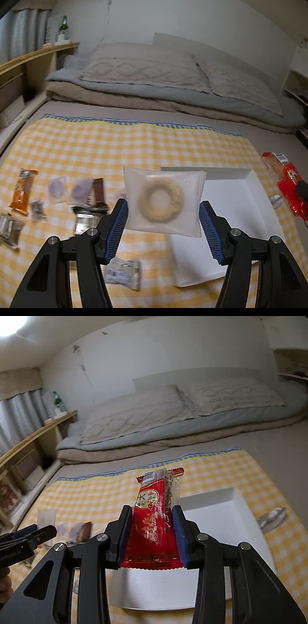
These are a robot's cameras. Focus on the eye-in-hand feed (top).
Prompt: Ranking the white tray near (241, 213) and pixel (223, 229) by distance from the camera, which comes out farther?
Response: It's the white tray near (241, 213).

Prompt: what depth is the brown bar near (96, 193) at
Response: Looks like 32.3 centimeters.

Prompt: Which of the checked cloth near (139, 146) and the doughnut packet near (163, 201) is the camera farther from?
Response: The checked cloth, I'd say.

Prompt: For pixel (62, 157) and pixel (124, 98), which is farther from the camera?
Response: Pixel (124, 98), it's more distant.

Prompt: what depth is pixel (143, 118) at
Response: About 65.1 centimeters.

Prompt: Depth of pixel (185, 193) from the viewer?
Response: I'd say 11.4 centimeters.

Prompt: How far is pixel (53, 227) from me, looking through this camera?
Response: About 24.1 centimeters.

